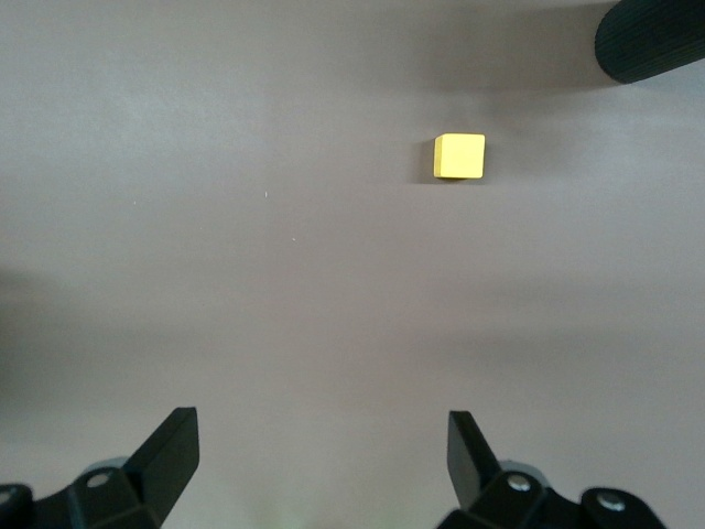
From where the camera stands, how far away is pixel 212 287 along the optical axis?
57.7 centimetres

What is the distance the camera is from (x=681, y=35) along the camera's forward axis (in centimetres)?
39.8

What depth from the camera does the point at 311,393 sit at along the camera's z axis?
1.986 ft

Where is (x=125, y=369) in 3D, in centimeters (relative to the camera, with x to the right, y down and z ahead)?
(-32.7, 14.7, 60.1)

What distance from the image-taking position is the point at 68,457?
2.062 ft

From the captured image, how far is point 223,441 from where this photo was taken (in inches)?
24.46

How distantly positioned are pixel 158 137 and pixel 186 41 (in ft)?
0.400

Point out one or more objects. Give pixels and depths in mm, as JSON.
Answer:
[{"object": "block", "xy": [459, 154], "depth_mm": 494}]

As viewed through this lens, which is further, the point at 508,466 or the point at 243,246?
the point at 508,466

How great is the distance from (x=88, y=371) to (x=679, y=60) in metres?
0.817

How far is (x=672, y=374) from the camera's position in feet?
1.957

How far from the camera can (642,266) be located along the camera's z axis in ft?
1.862

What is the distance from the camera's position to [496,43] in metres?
0.517

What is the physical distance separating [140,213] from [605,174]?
0.608 metres

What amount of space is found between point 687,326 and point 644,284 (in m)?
0.090

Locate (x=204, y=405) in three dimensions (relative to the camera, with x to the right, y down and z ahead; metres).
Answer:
(-0.217, 0.199, 0.610)

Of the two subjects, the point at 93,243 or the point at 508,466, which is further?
the point at 508,466

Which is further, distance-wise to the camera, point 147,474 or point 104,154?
point 104,154
